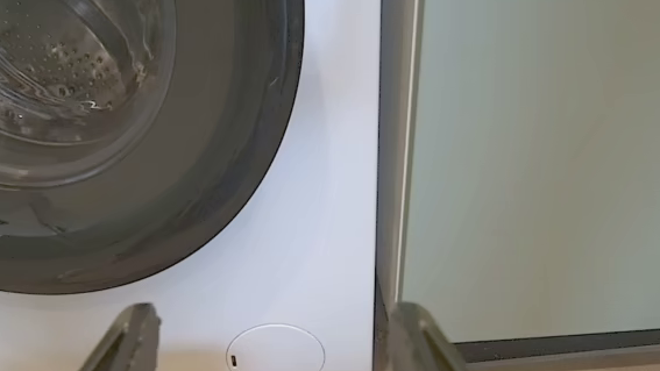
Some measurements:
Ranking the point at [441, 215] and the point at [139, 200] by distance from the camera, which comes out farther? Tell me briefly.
The point at [441, 215] sits farther back.
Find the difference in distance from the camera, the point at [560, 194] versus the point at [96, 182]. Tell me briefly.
Estimated 0.096 m.
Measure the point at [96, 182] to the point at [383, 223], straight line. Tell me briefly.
They're about 0.282 m apart.
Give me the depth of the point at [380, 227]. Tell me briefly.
0.599 m from the camera.
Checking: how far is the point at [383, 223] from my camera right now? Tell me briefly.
That's 0.593 m.
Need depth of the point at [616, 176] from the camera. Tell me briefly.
Roughly 0.589 m from the viewpoint.
